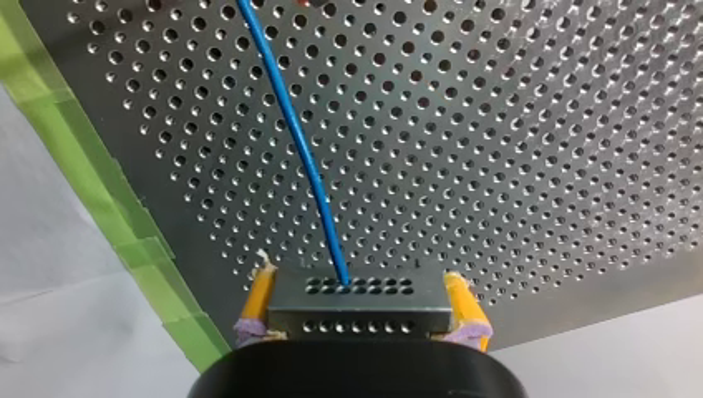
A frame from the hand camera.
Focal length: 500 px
closer to camera: point [589, 120] or point [123, 27]?
Point [123, 27].
Checking: how far is point [541, 315] from point [155, 315]?
Approximately 0.360 m.
Distance from camera to point [307, 224]: does it exceed 0.6 m?
No.
the camera and point [108, 204] less than 0.2 m apart?
No.
Guess how far point [431, 72] is from the lens.
Approximately 0.341 m.
